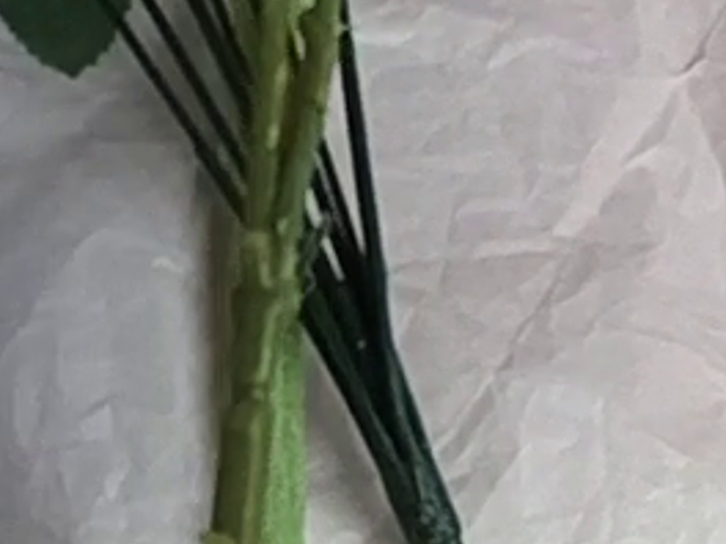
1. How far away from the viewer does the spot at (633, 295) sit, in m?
0.184 m
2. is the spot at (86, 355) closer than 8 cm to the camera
No
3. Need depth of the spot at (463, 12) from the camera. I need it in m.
0.196 m
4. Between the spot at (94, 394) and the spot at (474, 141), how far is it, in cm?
9.1 cm
